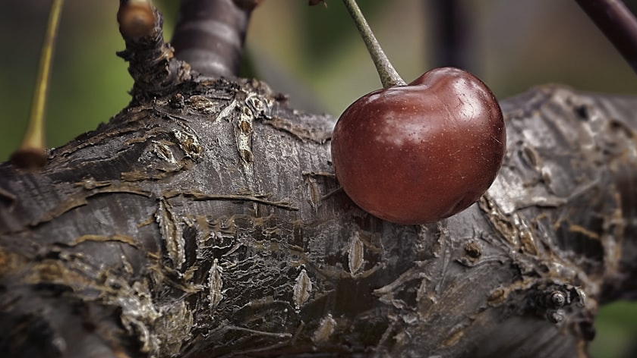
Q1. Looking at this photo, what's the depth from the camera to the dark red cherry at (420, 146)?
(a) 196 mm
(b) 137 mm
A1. b

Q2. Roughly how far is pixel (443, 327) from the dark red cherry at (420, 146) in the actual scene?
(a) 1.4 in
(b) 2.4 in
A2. a

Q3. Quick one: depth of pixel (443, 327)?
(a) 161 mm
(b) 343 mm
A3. a

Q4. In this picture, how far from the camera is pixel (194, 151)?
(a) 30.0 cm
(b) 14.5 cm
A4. b

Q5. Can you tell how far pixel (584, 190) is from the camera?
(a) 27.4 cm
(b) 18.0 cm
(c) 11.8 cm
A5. b

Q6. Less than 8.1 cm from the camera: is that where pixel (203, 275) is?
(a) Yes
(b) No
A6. b

